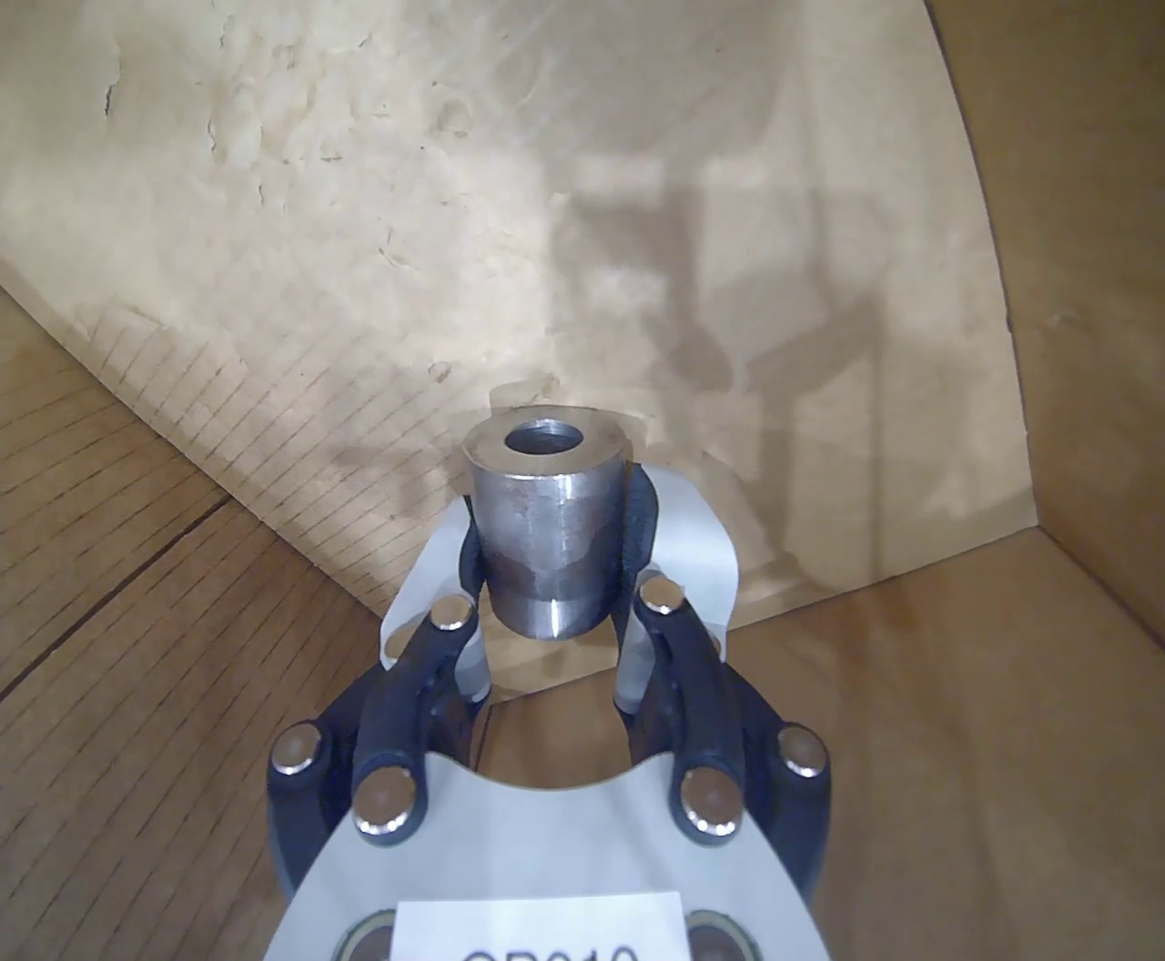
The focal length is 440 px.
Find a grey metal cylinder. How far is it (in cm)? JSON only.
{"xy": [545, 528], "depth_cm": 9.4}
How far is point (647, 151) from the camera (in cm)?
8.6
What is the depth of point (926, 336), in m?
0.100
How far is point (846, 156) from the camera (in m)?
0.083
